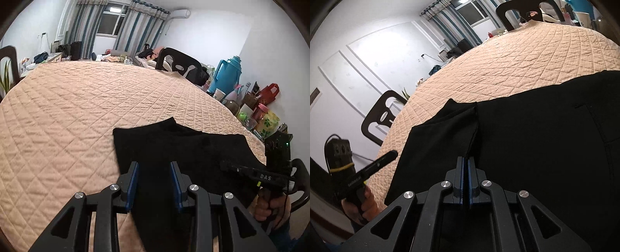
[INFO] further back: the black chair at pixel x=178, y=63 or the peach quilted bed at pixel x=77, y=108: black chair
[INFO] depth at the blue thermos jug at pixel x=226, y=75 (cm): 62.3
[INFO] measured distance the peach quilted bed at pixel x=77, y=108 to pixel x=70, y=158 (cm): 11.8
[INFO] 3D dist the black chair at pixel x=178, y=63 to the blue thermos jug at pixel x=226, y=75 (cm): 35.0
